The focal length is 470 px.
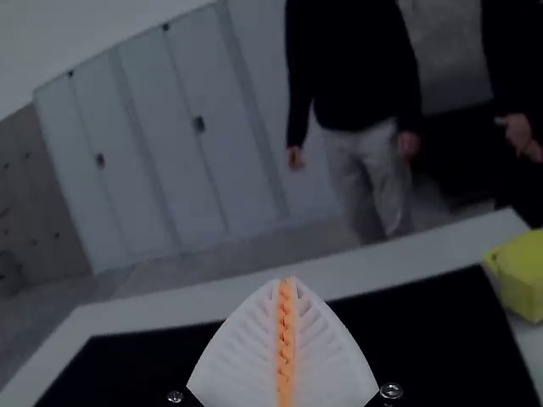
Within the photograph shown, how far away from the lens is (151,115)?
3.59 m

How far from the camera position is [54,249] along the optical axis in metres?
4.10

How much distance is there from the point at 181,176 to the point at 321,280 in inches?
109.57

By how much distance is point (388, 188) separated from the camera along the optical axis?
1.87 m

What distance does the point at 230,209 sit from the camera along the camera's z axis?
3.78 metres

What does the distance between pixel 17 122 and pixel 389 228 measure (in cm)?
356.1

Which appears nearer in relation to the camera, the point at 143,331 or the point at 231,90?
the point at 143,331

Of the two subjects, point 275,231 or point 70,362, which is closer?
point 70,362

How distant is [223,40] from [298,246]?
5.393 feet

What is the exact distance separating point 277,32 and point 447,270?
272.9 cm

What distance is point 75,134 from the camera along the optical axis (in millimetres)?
3718

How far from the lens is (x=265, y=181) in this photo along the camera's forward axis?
366.3 cm

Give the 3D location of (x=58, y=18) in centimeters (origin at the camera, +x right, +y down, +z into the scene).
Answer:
(-196.2, -174.1, 341.1)

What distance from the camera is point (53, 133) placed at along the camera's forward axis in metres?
3.74

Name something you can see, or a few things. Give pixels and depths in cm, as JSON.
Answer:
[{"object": "black mat", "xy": [407, 326], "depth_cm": 81.7}]

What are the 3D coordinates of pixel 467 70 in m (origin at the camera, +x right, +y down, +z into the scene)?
(1.626, -1.210, 3.539)

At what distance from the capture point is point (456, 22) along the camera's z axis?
3405mm

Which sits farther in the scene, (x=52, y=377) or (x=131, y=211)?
(x=131, y=211)
